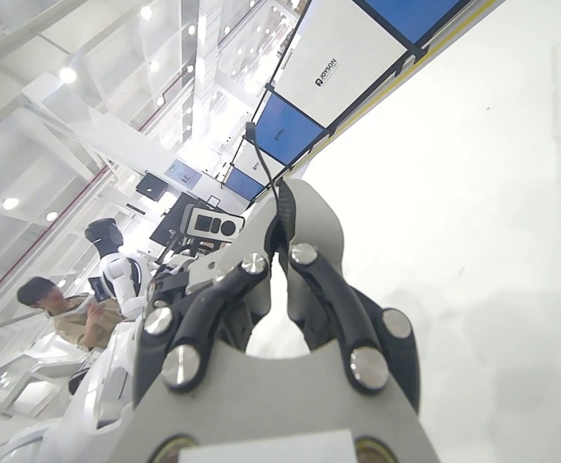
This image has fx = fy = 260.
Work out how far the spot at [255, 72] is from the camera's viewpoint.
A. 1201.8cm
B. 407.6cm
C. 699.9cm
C. 699.9cm
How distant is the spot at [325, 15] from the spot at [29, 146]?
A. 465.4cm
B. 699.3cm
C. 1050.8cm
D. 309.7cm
B. 699.3cm
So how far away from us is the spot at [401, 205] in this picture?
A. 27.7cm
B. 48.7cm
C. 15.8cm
A. 27.7cm
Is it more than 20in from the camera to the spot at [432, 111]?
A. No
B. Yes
A. No
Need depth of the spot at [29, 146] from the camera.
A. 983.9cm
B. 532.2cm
B. 532.2cm
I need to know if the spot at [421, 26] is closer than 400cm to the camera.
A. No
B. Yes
B. Yes
